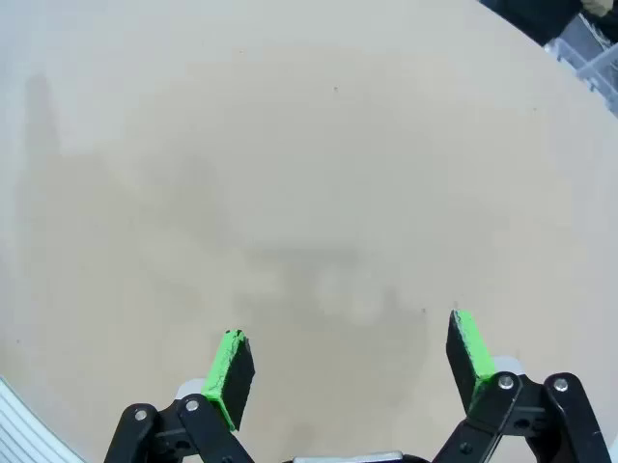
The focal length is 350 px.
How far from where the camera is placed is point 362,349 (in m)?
0.243

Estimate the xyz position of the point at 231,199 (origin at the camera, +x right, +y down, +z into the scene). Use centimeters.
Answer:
(-5.8, -2.9, 25.0)

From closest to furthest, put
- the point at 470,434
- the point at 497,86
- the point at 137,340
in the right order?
1. the point at 470,434
2. the point at 137,340
3. the point at 497,86

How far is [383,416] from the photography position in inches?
9.34

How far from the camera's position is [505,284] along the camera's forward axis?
0.253 meters

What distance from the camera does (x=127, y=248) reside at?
0.242 metres

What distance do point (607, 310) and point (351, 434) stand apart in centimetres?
28.2

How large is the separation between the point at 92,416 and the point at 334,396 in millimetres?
202

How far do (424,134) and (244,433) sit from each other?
27.2 centimetres

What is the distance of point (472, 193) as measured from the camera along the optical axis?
261 millimetres

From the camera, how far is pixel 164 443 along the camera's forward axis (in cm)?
7.9

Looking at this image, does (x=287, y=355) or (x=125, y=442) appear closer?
(x=125, y=442)

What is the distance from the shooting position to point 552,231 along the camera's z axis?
0.261 meters

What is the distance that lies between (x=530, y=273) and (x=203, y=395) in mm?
274

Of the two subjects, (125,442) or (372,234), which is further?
(372,234)

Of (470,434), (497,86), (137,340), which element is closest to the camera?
(470,434)

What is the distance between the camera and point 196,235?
0.808 feet

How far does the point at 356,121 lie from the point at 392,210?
2.99 inches

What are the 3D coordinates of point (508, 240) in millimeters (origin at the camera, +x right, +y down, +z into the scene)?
(164, 2, 258)

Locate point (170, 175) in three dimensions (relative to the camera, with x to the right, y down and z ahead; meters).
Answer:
(-0.107, -0.049, 0.250)

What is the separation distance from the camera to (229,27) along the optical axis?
26.8 cm

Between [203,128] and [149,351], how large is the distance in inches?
6.93

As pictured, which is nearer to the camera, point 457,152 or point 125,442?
point 125,442
